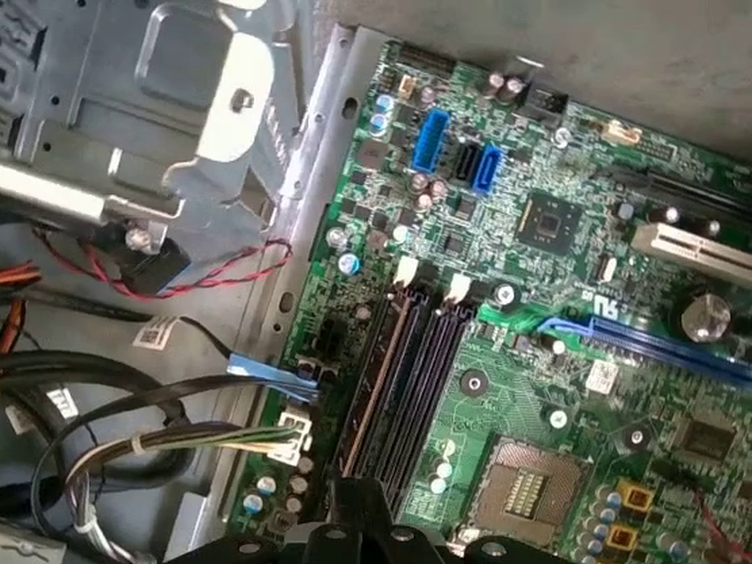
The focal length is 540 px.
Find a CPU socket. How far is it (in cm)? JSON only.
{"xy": [522, 494], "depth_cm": 23.1}
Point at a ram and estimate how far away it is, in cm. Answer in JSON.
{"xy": [378, 386], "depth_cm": 21.0}
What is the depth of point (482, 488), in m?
0.228
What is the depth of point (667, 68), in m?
0.174
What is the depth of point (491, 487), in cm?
22.9
